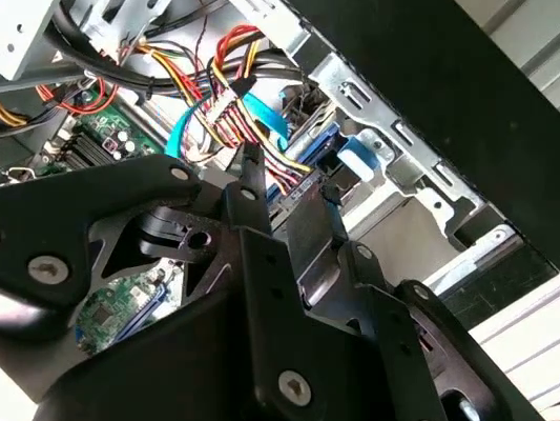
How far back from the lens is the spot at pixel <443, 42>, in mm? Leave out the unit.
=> 141
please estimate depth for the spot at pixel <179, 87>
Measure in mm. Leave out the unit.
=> 279
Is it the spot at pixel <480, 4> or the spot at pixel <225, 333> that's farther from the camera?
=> spot at pixel <480, 4>
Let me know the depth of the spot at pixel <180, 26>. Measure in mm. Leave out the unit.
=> 313
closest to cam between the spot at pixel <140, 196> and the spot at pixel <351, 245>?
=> spot at pixel <140, 196>
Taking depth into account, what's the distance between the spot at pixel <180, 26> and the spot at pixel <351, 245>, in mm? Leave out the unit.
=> 259
